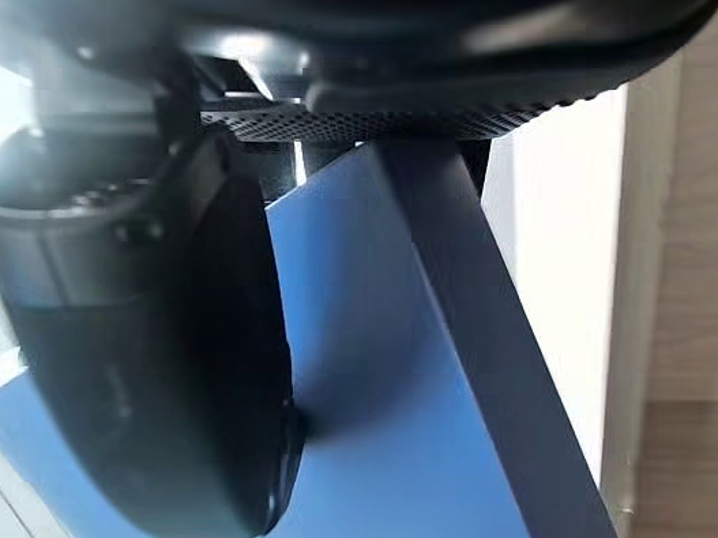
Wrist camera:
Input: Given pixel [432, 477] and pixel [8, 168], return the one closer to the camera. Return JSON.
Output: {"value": "pixel [8, 168]"}
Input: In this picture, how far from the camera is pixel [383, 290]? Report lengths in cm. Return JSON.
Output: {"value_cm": 8.1}
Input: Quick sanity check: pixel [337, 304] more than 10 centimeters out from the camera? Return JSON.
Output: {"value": false}
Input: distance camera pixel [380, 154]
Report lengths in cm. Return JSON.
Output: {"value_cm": 7.5}
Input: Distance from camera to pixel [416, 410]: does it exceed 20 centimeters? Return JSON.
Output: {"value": false}
